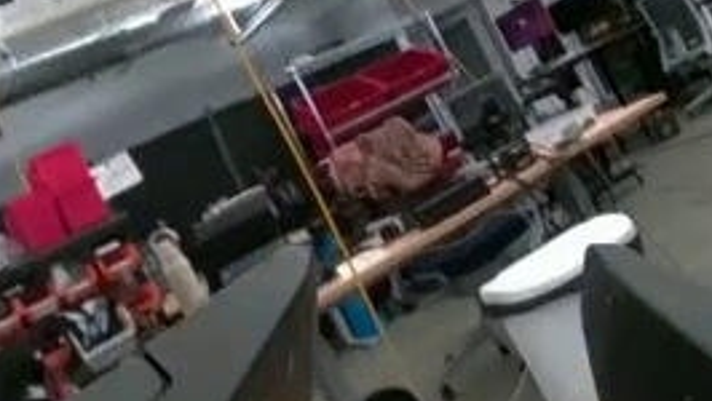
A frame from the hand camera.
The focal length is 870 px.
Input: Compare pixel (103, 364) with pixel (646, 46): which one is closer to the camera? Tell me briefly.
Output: Pixel (103, 364), by the look of it.
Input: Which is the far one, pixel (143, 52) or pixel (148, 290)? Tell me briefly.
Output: Pixel (143, 52), I'd say.
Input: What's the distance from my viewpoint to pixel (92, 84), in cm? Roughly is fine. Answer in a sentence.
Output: The camera is 467 centimetres from pixel (92, 84).
